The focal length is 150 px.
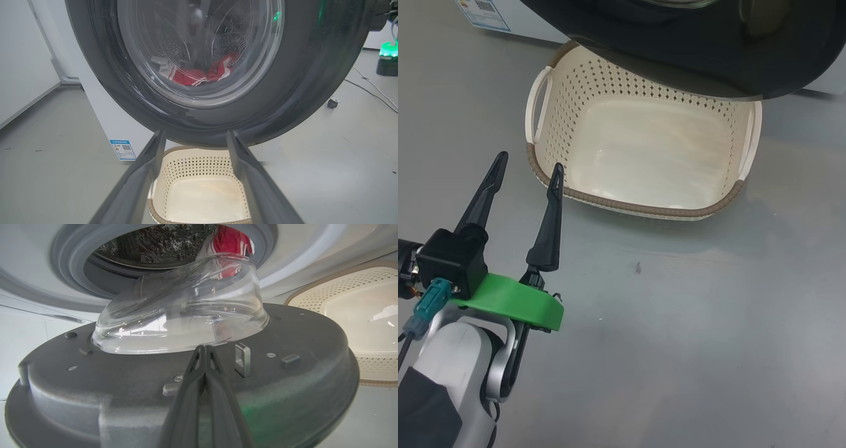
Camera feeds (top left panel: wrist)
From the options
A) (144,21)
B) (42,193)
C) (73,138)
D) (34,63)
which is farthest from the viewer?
(34,63)

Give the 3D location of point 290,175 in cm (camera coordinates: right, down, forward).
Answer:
(35.0, 21.8, 57.3)

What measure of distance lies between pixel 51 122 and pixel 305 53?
0.965 m

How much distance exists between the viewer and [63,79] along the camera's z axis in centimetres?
92.3

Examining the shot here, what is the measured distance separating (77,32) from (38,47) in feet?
2.783

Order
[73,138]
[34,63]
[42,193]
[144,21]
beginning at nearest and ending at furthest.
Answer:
[144,21]
[42,193]
[73,138]
[34,63]

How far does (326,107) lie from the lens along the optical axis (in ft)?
3.256

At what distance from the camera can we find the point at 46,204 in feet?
1.345

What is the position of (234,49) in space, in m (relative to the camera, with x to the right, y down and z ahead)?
(0.087, -0.169, 0.370)

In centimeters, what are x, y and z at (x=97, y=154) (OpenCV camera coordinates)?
(-38.2, 13.5, 56.1)

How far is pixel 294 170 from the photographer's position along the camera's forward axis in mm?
593

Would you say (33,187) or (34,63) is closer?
(33,187)

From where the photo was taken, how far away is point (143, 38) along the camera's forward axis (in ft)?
1.075

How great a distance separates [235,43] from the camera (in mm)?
361

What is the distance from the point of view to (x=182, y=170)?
47.4 cm

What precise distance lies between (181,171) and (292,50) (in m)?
0.426

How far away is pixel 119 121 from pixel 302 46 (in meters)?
0.465

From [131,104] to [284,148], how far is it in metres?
0.656

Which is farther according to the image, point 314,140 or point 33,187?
point 314,140

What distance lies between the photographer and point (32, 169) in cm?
48.5

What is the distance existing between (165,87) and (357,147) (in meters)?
0.973

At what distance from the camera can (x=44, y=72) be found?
823 millimetres

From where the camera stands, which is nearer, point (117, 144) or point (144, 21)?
point (144, 21)
